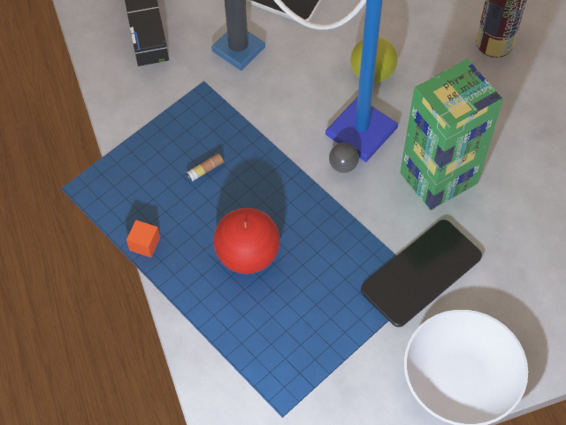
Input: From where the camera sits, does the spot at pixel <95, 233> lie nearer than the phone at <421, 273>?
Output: No.
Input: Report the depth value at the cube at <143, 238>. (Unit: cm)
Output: 135 centimetres.
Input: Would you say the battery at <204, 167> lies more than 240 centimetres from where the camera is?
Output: No.
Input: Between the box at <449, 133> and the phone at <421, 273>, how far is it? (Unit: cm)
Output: 20 centimetres.
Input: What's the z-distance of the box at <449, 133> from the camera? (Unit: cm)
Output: 124 centimetres.
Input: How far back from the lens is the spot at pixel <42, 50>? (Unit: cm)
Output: 268 centimetres.
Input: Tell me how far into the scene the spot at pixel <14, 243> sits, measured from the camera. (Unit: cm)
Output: 242 centimetres.
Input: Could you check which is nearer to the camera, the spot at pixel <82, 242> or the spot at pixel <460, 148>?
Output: The spot at pixel <460, 148>.
